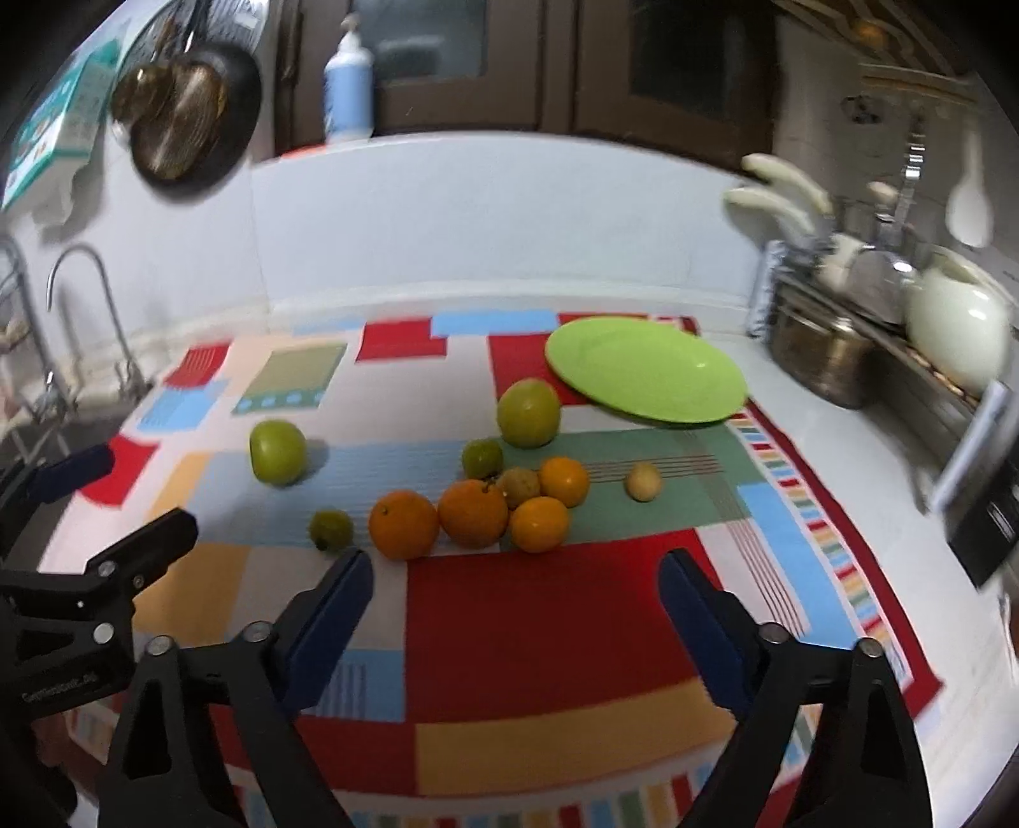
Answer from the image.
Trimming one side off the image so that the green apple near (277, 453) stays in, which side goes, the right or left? right
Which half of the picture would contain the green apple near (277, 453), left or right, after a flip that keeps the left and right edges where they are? left
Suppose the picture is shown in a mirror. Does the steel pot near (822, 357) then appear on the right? no
